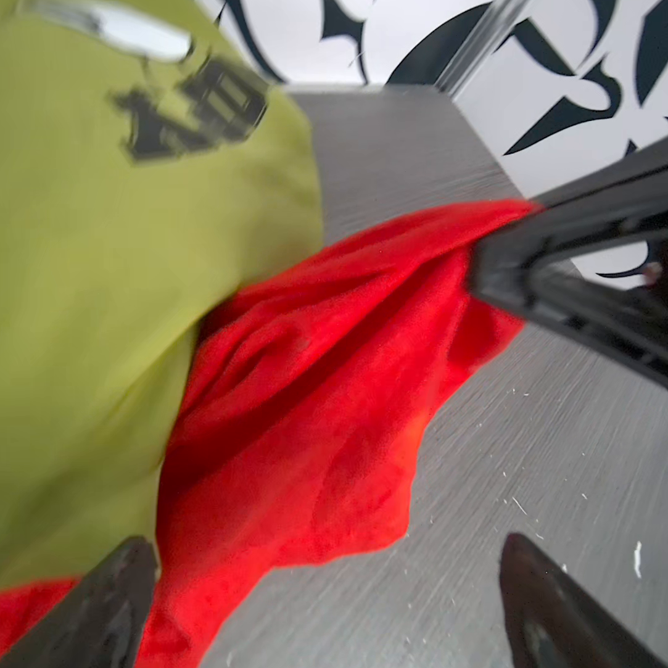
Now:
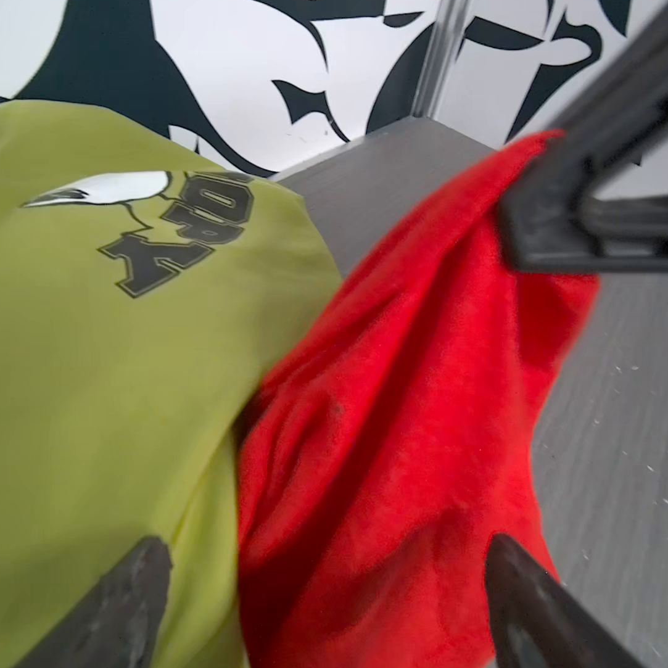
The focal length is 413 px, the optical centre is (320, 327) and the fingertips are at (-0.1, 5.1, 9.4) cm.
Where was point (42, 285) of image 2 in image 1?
[37, 106]
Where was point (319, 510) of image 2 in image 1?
[255, 412]
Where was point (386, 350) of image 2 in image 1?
[356, 313]
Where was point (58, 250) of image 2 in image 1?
[63, 78]
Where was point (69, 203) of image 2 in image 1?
[83, 34]
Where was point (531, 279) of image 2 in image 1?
[478, 304]
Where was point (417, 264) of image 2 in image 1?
[402, 259]
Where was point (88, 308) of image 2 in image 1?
[82, 157]
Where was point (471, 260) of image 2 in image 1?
[442, 274]
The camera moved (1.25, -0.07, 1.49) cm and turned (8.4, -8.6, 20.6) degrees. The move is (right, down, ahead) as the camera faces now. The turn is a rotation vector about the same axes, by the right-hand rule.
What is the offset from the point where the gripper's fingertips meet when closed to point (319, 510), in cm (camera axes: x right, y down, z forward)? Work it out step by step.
In image 1: (255, 412)
Lens distortion: small
With the camera's turn undone = (255, 412) rotated by (-8.4, 8.6, -20.6) degrees = (361, 483)
Parallax in x = 361 − 319 = 42 px
Pixels from centre = 361 − 320 = 41 px
Depth = (focal length × move right − pixels from centre × move ahead) / parallax = (413 × 1.25 − 41 × 1.49) / 42 = (516.25 − 61.09) / 42 = 455.16 / 42 = 10.8 cm
Right of the camera ≈ 0.0 cm
Down from the camera ≈ 4.5 cm
Offset = (right, down, depth) − fingertips = (0.0, 4.5, 10.8) − (-0.1, 5.1, 9.4) = (0.1, -0.6, 1.4) cm
Is that point where the fingertips would close? no
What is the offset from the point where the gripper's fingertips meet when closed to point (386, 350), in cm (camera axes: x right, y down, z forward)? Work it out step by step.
In image 1: (356, 313)
Lens distortion: small
With the camera's turn undone = (356, 313) rotated by (-8.4, 8.6, -20.6) degrees = (422, 350)
Parallax in x = 422 − 386 = 36 px
Pixels from centre = 422 − 320 = 102 px
Depth = (focal length × move right − pixels from centre × move ahead) / parallax = (413 × 1.25 − 102 × 1.49) / 36 = (516.25 − 151.98) / 36 = 364.27 / 36 = 10.1 cm
Right of the camera = (x − centre x) × depth / focal length = (386 − 320) × 10.1 / 413 = 1.6 cm
Down from the camera = (y − centre y) × depth / focal length = (350 − 327) × 10.1 / 413 = 0.6 cm
Offset = (right, down, depth) − fingertips = (1.6, 0.6, 10.1) − (-0.1, 5.1, 9.4) = (1.7, -4.5, 0.7) cm
Is that point where the fingertips would close? no
